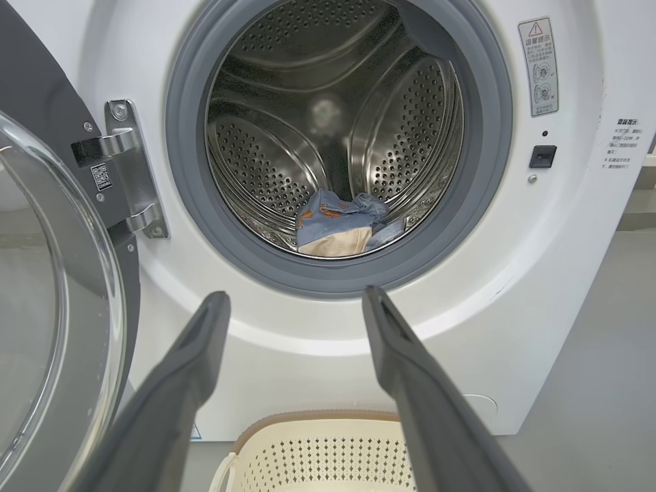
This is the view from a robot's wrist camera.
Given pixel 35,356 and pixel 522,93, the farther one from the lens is pixel 522,93.
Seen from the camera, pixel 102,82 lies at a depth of 26.4 cm.
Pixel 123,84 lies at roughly 26.8 cm from the camera.
